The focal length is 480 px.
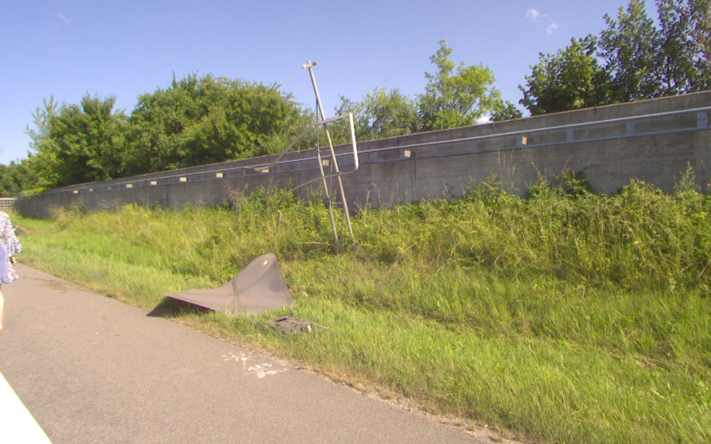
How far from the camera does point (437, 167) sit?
966cm

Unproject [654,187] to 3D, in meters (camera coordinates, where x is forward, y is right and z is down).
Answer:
(6.77, 4.11, -0.46)

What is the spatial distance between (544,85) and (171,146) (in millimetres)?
15823

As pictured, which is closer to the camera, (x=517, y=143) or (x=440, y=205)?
(x=517, y=143)

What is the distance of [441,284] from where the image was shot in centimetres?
737

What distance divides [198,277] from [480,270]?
6174 mm

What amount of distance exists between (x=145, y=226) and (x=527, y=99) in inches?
489

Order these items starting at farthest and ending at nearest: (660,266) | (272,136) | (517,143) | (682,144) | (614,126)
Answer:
(272,136) → (517,143) → (614,126) → (682,144) → (660,266)

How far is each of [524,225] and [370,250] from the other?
9.68 feet

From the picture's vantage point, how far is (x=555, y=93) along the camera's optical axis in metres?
9.70

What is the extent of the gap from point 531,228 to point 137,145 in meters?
17.9

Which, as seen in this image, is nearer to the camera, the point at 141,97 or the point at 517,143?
the point at 517,143

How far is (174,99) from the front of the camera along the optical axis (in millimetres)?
20263

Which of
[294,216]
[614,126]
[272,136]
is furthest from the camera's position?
[272,136]

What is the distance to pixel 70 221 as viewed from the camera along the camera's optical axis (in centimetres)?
2358

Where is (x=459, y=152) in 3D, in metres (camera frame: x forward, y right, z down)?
(9.32, 2.00, -1.28)

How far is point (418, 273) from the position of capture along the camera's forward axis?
7.82 meters

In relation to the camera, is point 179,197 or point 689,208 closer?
point 689,208

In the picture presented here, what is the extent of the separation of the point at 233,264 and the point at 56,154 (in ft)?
93.4

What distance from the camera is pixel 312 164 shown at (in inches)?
485

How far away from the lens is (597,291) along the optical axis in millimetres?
6174

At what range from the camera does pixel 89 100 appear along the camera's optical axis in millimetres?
26345

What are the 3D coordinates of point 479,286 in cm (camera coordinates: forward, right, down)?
(702, 176, 88)
